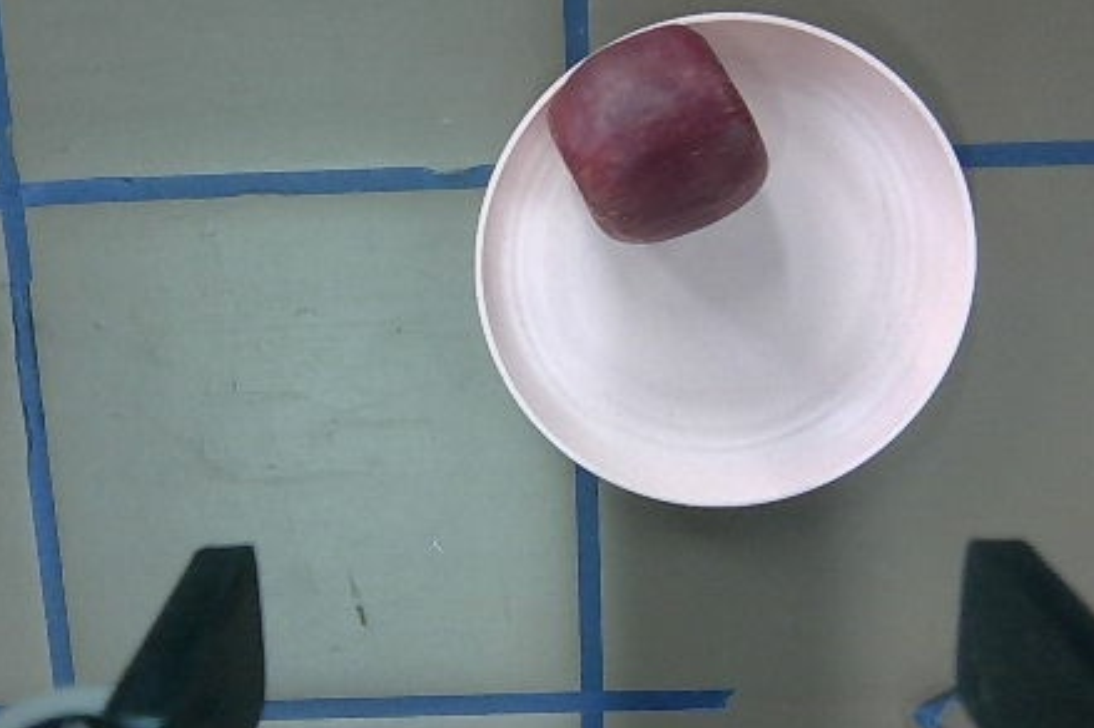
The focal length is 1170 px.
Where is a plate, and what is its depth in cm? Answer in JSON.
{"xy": [753, 375], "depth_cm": 48.6}
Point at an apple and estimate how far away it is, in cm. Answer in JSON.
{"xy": [654, 133], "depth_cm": 39.8}
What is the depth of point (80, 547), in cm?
51.3
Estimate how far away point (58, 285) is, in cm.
49.3
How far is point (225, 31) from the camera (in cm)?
47.4
